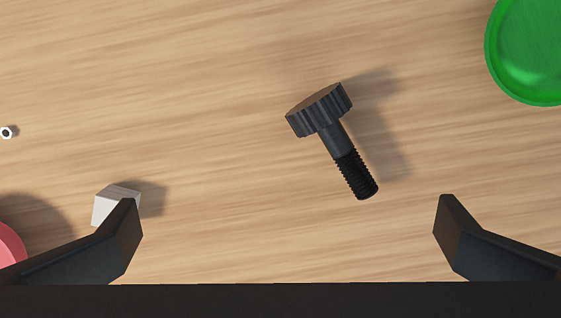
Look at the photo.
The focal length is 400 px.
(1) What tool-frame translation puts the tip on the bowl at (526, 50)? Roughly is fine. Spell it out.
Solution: One hundred eighty-three millimetres right, six millimetres up and two hundred four millimetres forward
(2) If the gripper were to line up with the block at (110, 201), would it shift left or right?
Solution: Left
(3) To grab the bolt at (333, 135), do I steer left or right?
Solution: Right
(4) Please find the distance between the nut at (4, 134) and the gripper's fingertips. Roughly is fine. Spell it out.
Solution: Three hundred fifteen millimetres
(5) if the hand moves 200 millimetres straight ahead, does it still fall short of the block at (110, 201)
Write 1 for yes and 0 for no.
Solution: 0
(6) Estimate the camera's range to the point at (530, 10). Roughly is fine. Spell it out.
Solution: Two hundred ninety-eight millimetres
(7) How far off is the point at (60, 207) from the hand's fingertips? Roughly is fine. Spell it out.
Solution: Three hundred two millimetres
